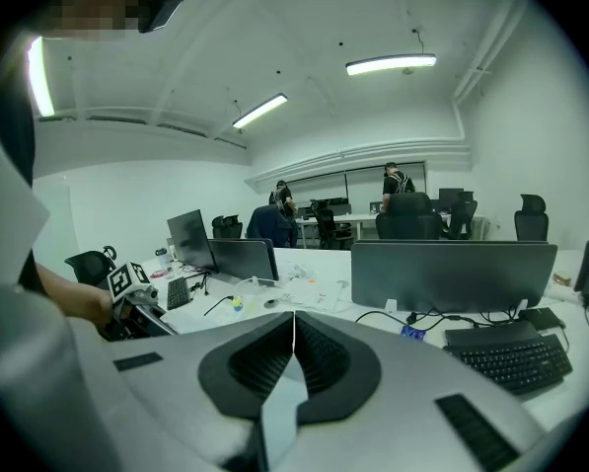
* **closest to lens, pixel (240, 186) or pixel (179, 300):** Pixel (179, 300).
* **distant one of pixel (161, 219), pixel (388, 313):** Pixel (161, 219).
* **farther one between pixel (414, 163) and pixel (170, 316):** Pixel (414, 163).
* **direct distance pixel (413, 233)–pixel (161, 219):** 3765 millimeters.
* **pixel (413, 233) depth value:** 987 millimeters.
